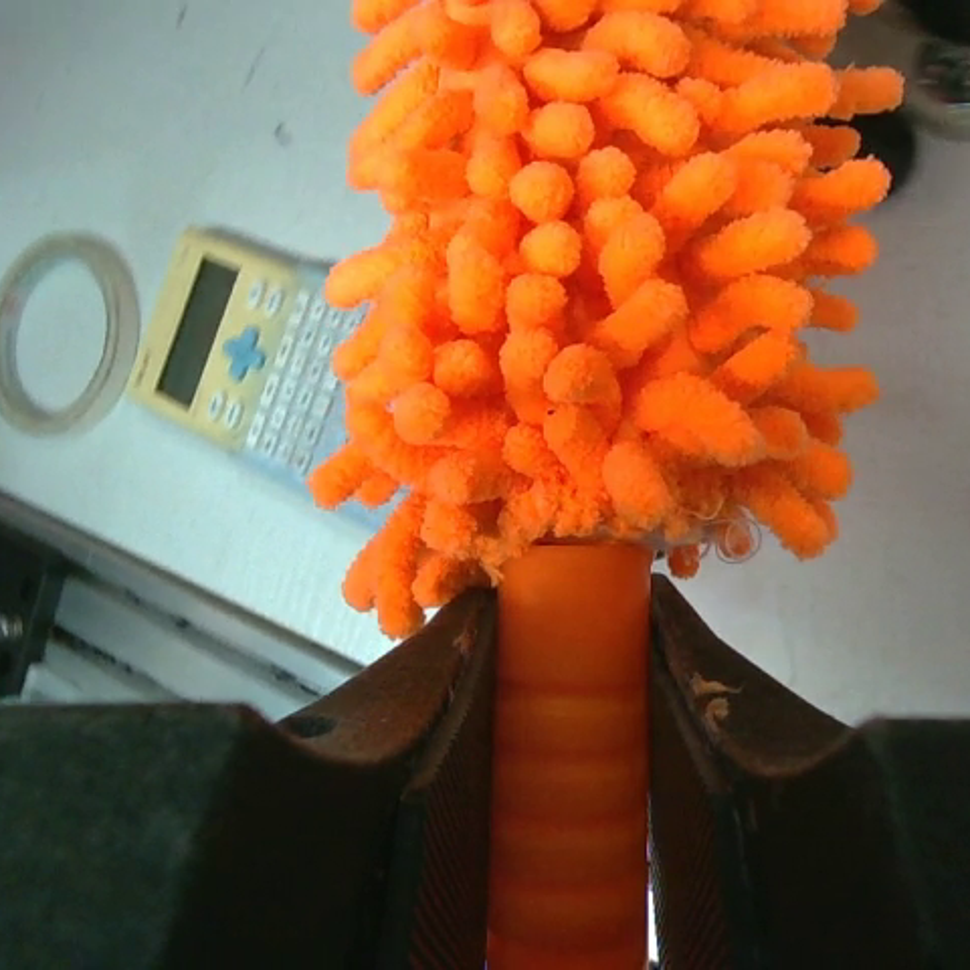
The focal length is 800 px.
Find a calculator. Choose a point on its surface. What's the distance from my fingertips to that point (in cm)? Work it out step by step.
Where the fingertips would meet: pixel (577, 587), depth ≈ 14.9 cm
Calculator: pixel (245, 332), depth ≈ 30.9 cm
Ahead = object depth - fingertip depth = 30.9 - 14.9 = 16.0 cm
Right of the fingertips ≈ -13.1 cm
Down from the fingertips ≈ -8.0 cm
Total distance = √(ahead² + right² + down²) = √(16.0² + (-13.1)² + (-8.0)²) = 22.2 cm
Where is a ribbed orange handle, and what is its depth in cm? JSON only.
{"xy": [568, 829], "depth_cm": 10.7}
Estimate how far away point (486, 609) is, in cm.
11.9
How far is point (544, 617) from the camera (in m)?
0.11
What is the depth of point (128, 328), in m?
0.35
